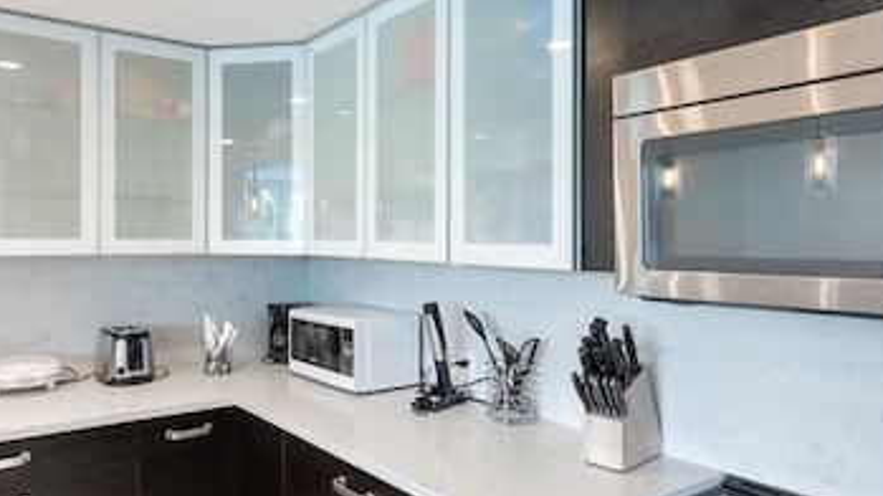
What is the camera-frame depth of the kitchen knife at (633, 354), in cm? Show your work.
Opposite edges: (627, 325), (635, 377)
Physical size across the view: about 13.2 cm
Apparent size = sqrt((635 - 627)^2 + (377 - 325)^2) = 53 px
Focal length: about 650 px
Depth = focal length * physical size / apparent size = 650 * 13.2 / 53 = 161.9 cm
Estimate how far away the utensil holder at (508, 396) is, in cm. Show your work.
Opposite edges: (511, 370), (511, 423)
Physical size across the view: about 15.7 cm
Apparent size = 423 - 370 = 53 px
Depth = focal length * physical size / apparent size = 650 * 15.7 / 53 = 192.5 cm
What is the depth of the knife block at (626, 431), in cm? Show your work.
Opposite edges: (641, 370), (641, 466)
Physical size across the view: about 22.8 cm
Apparent size = 466 - 370 = 96 px
Depth = focal length * physical size / apparent size = 650 * 22.8 / 96 = 154.4 cm
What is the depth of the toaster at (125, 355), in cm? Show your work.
Opposite edges: (96, 355), (154, 355)
Physical size across the view: about 21.7 cm
Apparent size = 154 - 96 = 58 px
Depth = focal length * physical size / apparent size = 650 * 21.7 / 58 = 243.2 cm
